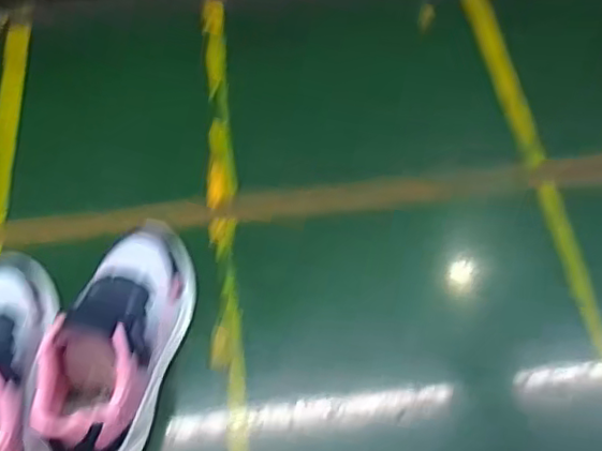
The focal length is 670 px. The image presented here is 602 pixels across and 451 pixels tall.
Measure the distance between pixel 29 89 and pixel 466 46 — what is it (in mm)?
531

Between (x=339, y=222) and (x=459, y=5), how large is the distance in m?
0.334

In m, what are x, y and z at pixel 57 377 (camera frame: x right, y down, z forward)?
(-0.200, 0.125, 0.538)

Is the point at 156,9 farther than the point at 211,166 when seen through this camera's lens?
Yes

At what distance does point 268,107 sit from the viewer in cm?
75.6

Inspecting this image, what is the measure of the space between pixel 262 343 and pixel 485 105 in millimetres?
371

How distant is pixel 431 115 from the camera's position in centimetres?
77.4

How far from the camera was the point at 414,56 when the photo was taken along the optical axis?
2.545ft

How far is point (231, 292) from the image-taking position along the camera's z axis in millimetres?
663

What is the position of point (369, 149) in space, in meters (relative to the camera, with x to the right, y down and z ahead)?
(0.078, -0.087, 0.775)

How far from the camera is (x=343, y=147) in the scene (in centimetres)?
77.1

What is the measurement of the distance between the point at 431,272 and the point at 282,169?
0.208 meters

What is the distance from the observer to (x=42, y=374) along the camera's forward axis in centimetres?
52.3

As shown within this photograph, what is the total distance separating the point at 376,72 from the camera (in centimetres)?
77.2

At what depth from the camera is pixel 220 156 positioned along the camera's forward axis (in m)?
0.752

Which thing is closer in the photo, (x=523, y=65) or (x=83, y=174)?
(x=83, y=174)

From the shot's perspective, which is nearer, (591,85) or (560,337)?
(560,337)

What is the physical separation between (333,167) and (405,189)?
0.283 feet

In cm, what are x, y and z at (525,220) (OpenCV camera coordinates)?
(24.5, -0.5, 73.7)

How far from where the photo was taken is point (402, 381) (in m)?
0.760

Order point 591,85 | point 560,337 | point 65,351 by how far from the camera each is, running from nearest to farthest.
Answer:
point 65,351
point 560,337
point 591,85

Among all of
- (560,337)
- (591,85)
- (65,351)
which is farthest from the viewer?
(591,85)

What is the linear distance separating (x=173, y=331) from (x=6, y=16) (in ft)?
1.736
